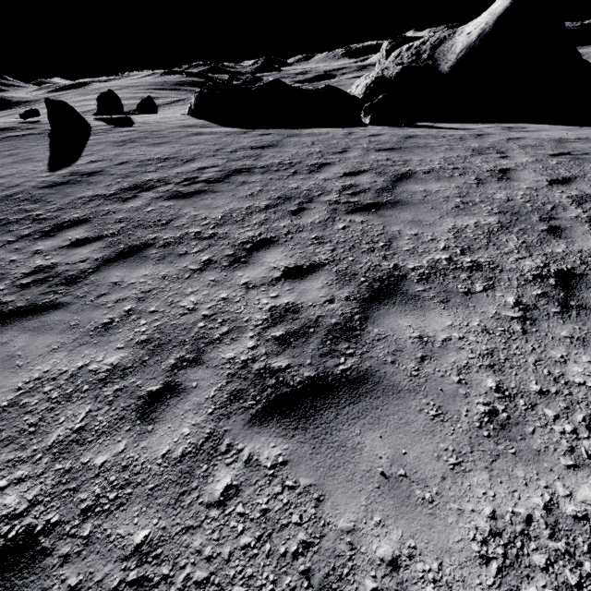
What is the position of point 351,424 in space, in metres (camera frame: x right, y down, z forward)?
(0.46, 1.06, 2.43)

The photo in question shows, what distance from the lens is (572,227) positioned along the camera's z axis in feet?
14.9

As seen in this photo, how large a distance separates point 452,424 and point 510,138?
1030 cm

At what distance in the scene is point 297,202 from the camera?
19.7 feet

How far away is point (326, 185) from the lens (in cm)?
662

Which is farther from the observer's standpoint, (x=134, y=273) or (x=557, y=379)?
(x=134, y=273)

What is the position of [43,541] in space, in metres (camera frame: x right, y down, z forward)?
(-1.69, 1.65, 1.98)

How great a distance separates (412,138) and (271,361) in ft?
31.3

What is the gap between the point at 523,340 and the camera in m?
2.95

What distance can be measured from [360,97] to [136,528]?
2284cm

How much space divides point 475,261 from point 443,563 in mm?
3451

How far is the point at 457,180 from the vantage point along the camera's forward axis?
20.6 feet

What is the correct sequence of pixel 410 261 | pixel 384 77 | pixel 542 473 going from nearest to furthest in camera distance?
pixel 542 473, pixel 410 261, pixel 384 77

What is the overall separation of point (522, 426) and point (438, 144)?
881 cm

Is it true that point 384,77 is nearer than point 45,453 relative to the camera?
No

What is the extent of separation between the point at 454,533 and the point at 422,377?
3.77ft

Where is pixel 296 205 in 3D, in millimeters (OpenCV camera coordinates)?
(28, -1796, 5895)

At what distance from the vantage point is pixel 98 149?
419 inches

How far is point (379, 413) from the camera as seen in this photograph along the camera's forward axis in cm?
248

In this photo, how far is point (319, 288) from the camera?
3.82m

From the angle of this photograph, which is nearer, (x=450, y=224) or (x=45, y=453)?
(x=45, y=453)

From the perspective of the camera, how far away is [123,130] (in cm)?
1309

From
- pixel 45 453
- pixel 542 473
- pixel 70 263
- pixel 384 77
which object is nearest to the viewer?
pixel 542 473
